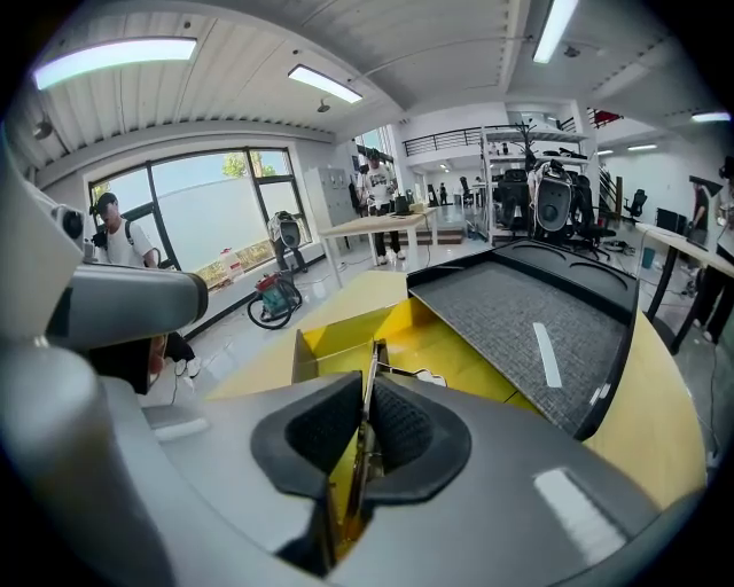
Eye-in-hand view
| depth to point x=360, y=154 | 1318 cm |
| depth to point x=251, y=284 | 832 cm |
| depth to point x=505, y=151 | 572 cm |
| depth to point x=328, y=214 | 1024 cm |
